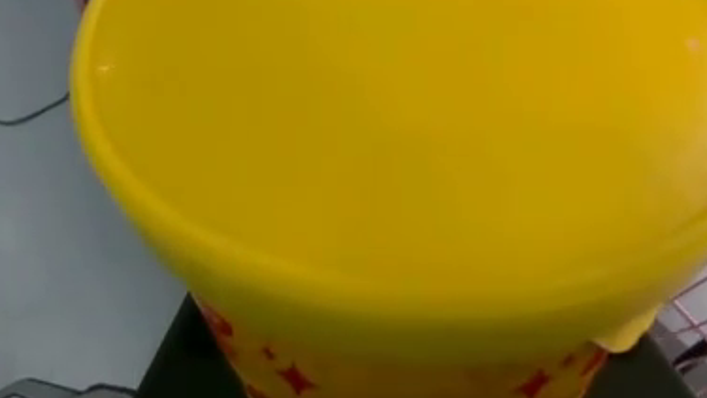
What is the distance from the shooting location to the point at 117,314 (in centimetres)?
117.3

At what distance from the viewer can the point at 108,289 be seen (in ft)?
3.930

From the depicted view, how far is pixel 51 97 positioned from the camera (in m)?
1.376

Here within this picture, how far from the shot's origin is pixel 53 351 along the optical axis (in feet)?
3.740

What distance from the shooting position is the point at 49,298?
118.8cm

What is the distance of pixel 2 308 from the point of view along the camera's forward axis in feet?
3.868

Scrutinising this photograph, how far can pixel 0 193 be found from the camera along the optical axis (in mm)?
1297

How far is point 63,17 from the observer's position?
1493 millimetres

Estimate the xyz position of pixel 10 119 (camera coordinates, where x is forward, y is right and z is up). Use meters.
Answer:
(1.355, -0.774, 0.179)

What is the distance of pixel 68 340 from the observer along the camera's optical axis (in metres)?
1.150
